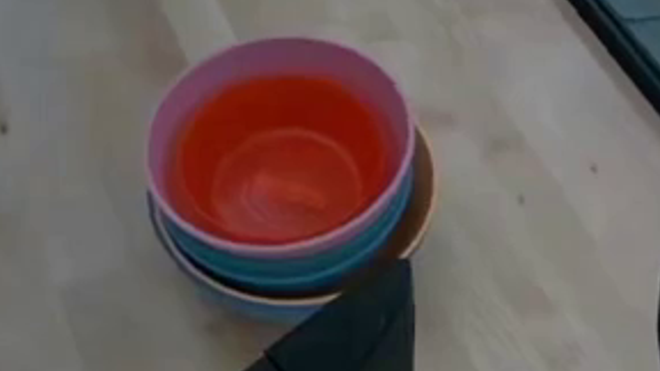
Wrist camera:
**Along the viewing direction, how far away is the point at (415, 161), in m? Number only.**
0.468

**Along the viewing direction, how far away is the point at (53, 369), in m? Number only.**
0.465

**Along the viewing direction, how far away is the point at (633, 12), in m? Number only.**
1.792

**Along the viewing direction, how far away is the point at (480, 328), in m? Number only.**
0.489

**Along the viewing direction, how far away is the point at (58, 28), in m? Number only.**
0.615

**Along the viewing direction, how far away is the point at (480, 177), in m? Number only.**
0.556

